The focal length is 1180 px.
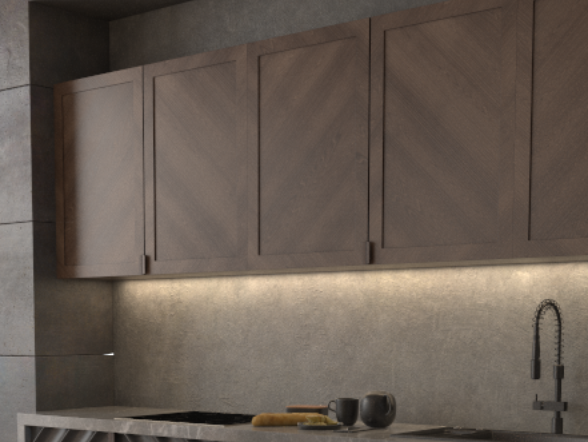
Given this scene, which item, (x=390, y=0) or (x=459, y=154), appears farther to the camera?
(x=390, y=0)

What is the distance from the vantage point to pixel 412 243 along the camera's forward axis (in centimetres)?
422

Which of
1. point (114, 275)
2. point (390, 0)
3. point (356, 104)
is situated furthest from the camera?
point (114, 275)

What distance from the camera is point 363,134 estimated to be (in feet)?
14.4

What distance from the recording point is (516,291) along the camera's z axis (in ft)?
14.3

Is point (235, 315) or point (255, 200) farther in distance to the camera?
point (235, 315)

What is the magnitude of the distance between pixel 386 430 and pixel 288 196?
0.96 metres

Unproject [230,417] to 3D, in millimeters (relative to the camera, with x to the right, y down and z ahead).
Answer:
(-262, 807, 4852)

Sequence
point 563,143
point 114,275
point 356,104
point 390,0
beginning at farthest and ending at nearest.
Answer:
1. point 114,275
2. point 390,0
3. point 356,104
4. point 563,143

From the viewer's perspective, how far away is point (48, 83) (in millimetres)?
5402

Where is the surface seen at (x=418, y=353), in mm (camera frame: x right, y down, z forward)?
(479, 506, 4576)

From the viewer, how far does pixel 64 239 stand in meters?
5.33

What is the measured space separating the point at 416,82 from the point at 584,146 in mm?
671

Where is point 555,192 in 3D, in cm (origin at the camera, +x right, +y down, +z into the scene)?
(83, -8, 392)

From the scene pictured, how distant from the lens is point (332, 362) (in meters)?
4.82

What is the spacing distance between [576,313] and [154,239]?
5.81 ft

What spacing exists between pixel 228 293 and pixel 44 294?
0.85 m

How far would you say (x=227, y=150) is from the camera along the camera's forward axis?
15.7 feet

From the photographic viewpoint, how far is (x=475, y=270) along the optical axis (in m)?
4.45

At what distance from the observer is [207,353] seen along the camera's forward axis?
523cm

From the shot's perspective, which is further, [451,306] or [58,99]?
[58,99]

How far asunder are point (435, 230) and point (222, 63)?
1.20 meters

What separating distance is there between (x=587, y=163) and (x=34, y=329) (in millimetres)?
2565
